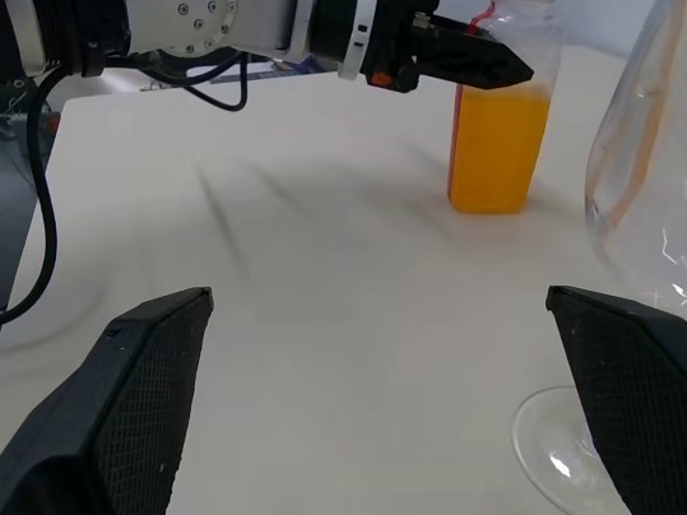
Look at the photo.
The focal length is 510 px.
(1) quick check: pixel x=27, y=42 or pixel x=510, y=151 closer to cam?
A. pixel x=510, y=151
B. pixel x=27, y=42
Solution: B
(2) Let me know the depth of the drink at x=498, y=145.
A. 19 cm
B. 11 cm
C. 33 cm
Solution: C
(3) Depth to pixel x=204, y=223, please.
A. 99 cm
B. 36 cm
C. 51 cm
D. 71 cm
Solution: B
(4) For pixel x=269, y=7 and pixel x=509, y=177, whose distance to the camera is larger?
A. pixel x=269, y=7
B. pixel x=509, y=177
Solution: B
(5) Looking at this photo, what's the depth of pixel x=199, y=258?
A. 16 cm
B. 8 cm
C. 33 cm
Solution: C
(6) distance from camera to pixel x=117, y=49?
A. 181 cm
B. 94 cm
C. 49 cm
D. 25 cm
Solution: D
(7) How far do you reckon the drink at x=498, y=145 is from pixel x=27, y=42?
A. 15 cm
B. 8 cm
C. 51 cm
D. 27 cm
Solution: D
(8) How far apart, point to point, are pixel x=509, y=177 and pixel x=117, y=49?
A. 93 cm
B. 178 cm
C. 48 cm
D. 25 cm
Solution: D
